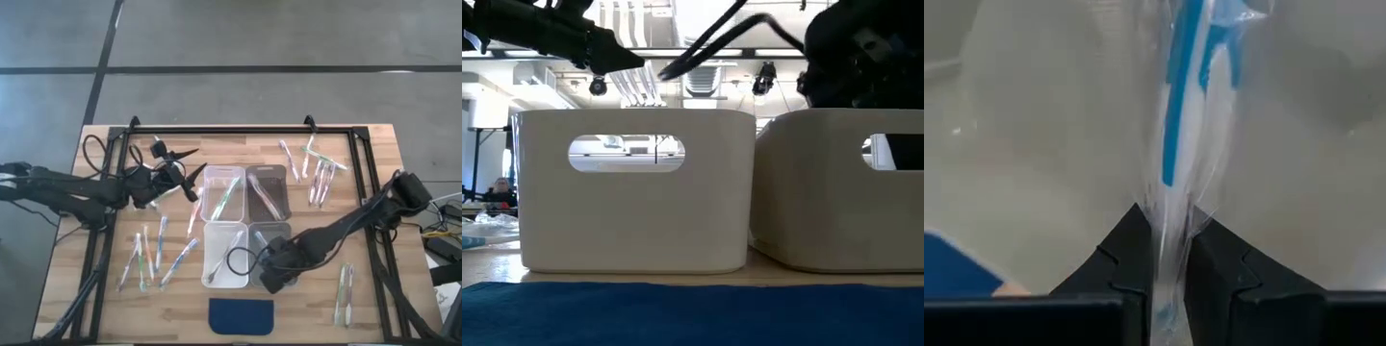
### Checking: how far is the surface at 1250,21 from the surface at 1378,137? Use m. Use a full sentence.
The actual distance between the surface at 1250,21 and the surface at 1378,137 is close to 0.051 metres.

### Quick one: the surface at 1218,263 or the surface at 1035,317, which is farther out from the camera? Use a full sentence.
Given the surface at 1035,317 and the surface at 1218,263, the farther one from the lens is the surface at 1218,263.

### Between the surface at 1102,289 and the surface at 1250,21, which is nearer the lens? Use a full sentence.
Comparing the surface at 1250,21 with the surface at 1102,289, the nearer to the camera is the surface at 1102,289.

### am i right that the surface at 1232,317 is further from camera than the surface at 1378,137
No.

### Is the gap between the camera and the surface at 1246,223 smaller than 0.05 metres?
No.

